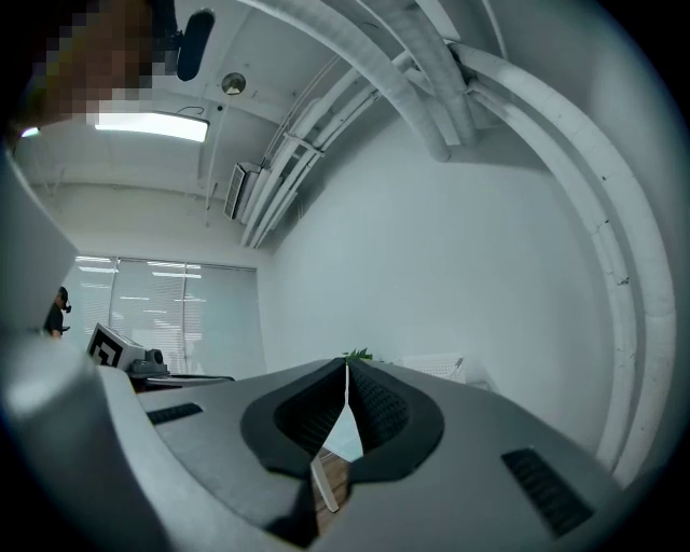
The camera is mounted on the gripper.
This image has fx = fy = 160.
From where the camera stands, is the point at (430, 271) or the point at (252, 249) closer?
the point at (430, 271)

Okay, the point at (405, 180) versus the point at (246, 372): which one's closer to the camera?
the point at (405, 180)

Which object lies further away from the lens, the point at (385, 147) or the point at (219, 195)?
the point at (219, 195)

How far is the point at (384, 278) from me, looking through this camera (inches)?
42.1 inches

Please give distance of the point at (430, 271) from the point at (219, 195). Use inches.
119.0 inches

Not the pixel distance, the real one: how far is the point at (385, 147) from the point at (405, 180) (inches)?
17.5 inches

